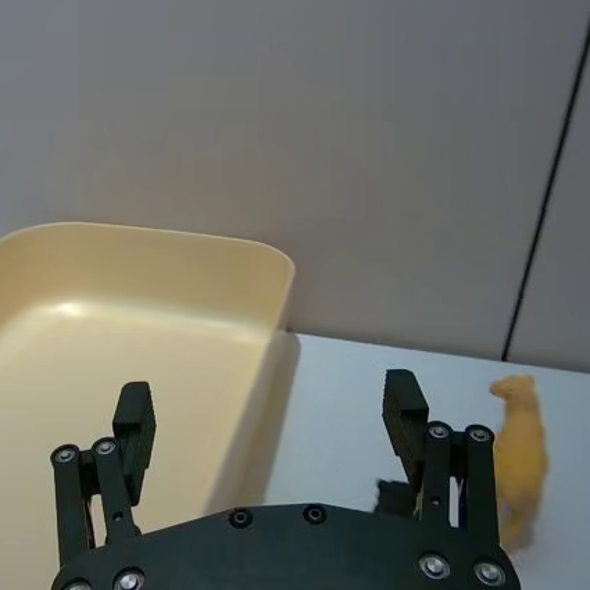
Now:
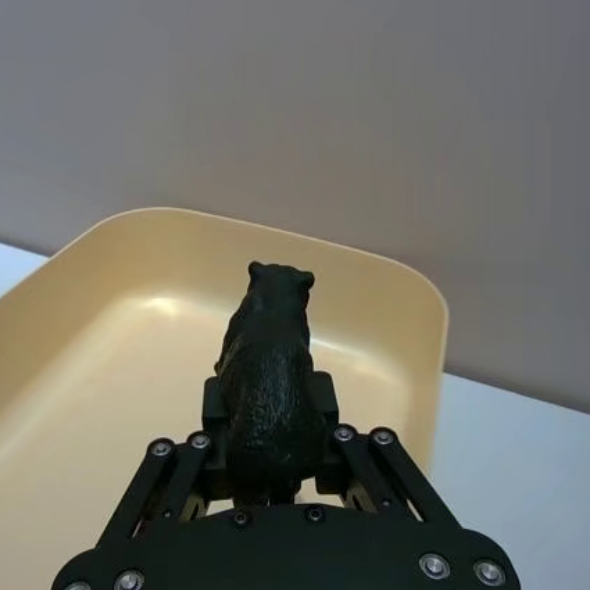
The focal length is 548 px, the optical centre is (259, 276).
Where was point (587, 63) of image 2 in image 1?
[362, 75]
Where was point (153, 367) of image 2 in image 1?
[61, 354]
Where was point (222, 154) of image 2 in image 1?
[111, 172]
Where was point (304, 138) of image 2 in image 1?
[174, 151]
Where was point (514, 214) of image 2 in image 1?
[338, 194]
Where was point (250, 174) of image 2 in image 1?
[135, 186]
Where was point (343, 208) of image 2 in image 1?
[212, 207]
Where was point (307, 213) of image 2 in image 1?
[184, 214]
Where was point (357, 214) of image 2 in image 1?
[223, 210]
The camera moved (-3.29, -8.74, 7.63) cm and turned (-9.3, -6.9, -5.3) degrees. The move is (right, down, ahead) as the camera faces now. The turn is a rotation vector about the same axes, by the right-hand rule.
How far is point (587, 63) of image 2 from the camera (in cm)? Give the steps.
Match in image 1: (362, 75)
Lens distortion: small
Corrected for the turn = (362, 75) rotated by (9.3, 6.9, 5.3) degrees = (468, -27)
Parallax in x = 468 - 587 = -119 px
Pixels from centre = 468 - 259 = 209 px
Depth = (focal length * move right - pixels from centre * move ahead) / parallax = (548 * (-3.29) - 209 * 7.63) / (-119) = (-1802.92 - 1594.67) / (-119) = -3397.59 / (-119) = 28.6 cm
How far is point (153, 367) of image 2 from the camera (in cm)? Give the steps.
Match in image 1: (61, 354)
Lens distortion: small
Corrected for the turn = (61, 354) rotated by (9.3, 6.9, 5.3) degrees = (132, 249)
Parallax in y = 249 - 367 = -118 px
Pixels from centre = 249 - 276 = -27 px
Depth = (focal length * move down - pixels from centre * move ahead) / parallax = (548 * (-8.74) - (-27) * 7.63) / (-118) = (-4789.52 - (-206.01)) / (-118) = -4583.51 / (-118) = 38.8 cm
